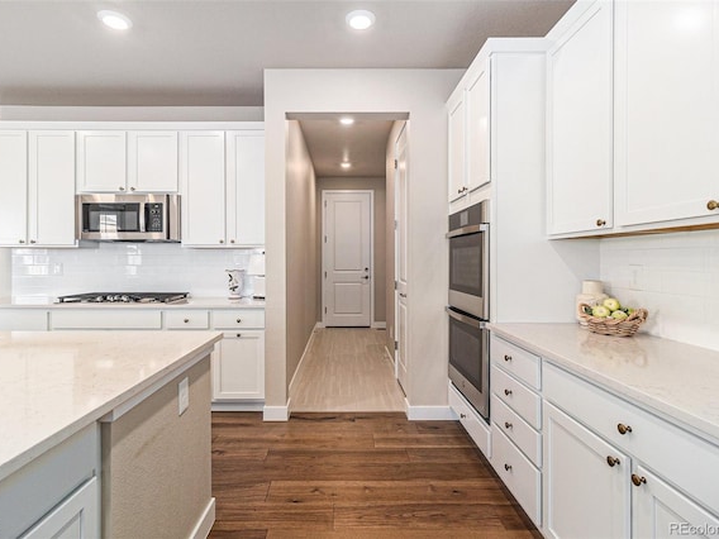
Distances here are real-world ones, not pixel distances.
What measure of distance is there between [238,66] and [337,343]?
3.89 m

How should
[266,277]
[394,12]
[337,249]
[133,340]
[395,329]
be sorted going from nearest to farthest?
[133,340]
[394,12]
[266,277]
[395,329]
[337,249]

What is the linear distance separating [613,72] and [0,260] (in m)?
4.87

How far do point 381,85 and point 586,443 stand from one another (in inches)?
105

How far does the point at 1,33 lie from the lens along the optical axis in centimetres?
247

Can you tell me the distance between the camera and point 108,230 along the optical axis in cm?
325

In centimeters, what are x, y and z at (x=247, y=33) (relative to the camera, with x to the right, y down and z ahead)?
(-73, -154, 250)

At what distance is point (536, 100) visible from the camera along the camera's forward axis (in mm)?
2170

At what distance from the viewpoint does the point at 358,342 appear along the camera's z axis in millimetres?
5808

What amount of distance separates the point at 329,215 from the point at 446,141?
414 centimetres

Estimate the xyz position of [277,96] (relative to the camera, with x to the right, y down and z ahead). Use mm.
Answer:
(-627, -1319, 2947)

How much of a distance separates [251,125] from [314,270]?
3458mm

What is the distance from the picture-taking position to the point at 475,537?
1759mm

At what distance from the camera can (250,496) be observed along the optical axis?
2.02m

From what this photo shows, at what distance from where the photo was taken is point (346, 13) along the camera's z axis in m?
2.31

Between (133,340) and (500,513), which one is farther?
(500,513)

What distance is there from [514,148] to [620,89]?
0.59 meters

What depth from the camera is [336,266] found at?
7000 millimetres

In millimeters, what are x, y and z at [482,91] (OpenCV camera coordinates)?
(702, -1017, 2250)

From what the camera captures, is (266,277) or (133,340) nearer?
(133,340)

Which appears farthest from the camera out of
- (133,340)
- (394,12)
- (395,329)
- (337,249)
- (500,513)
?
(337,249)

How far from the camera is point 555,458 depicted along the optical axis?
4.99 feet

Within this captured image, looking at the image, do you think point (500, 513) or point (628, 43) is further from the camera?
point (500, 513)
